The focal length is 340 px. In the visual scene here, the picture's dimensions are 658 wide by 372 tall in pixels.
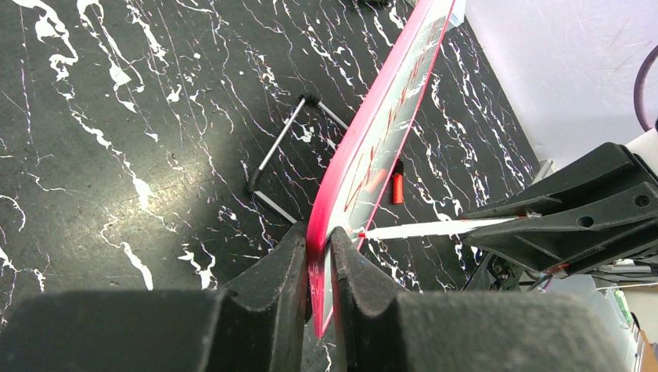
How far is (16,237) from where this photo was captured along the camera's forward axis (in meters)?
0.24

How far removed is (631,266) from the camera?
1.543ft

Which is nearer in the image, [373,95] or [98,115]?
[373,95]

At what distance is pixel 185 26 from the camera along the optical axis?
0.35m

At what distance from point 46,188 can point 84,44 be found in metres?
0.13

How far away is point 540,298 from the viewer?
33 millimetres

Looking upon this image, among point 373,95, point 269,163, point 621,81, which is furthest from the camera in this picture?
point 621,81

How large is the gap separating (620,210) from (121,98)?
0.40 m

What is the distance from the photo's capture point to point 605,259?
0.25 metres

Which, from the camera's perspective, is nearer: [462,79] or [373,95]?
[373,95]

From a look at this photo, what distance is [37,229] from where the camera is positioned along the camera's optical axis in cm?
24.5

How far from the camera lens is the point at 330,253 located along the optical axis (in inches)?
5.12

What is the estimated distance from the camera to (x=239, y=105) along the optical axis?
365 millimetres

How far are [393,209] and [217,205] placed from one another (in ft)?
0.79

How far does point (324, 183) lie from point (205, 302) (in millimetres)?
83

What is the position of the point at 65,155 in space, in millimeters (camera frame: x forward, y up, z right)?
(264, 25, -211)

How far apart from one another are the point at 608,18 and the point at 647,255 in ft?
1.74

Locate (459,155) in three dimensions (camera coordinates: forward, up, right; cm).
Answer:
(58.7, 5.2, 22.5)

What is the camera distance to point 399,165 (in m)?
0.47

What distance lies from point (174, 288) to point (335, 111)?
0.28 meters

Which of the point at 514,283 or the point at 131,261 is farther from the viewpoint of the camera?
the point at 514,283

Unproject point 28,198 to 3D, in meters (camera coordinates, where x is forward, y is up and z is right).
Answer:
(0.246, -0.010, -0.225)

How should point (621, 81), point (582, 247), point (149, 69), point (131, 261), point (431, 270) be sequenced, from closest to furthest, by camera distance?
point (582, 247)
point (131, 261)
point (149, 69)
point (431, 270)
point (621, 81)
